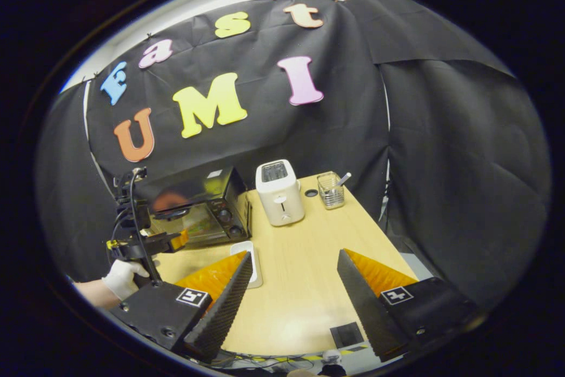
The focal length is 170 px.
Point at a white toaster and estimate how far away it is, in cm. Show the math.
Position in the image: (277, 184)
Opposite edges: (260, 197), (299, 187)
Size in pixels = √((299 - 260)² + (197 - 187)²) = 40 px
Actual size ≈ 12.7 cm
Depth = focal length · actual size / size in pixels = 170 · 12.7 / 40 = 54.0 cm
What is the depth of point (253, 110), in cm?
75.7
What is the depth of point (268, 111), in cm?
76.7
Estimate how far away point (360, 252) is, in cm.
40.6
